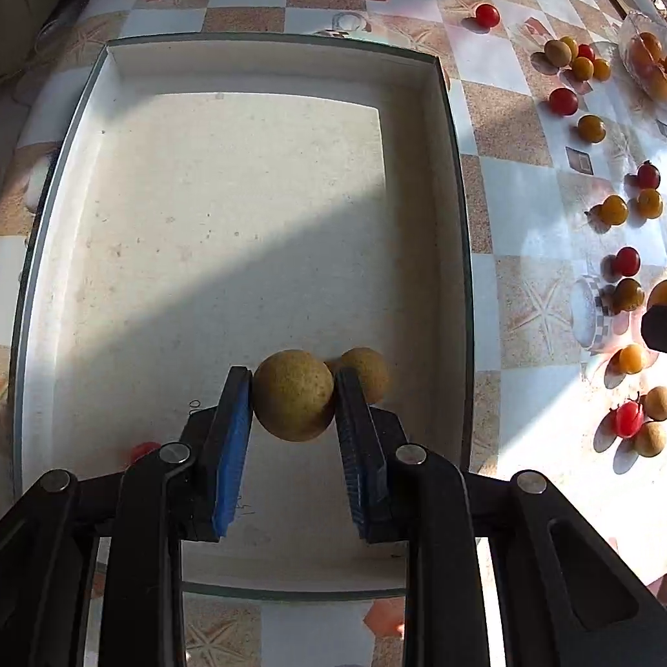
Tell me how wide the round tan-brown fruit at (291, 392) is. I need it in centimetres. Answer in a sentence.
The round tan-brown fruit at (291, 392) is roughly 2.3 cm across.

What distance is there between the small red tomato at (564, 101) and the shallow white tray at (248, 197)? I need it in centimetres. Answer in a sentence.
The small red tomato at (564, 101) and the shallow white tray at (248, 197) sit about 24.7 cm from each other.

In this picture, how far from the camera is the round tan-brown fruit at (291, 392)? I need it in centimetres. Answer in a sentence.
Seen from the camera, the round tan-brown fruit at (291, 392) lies at a depth of 10.8 cm.

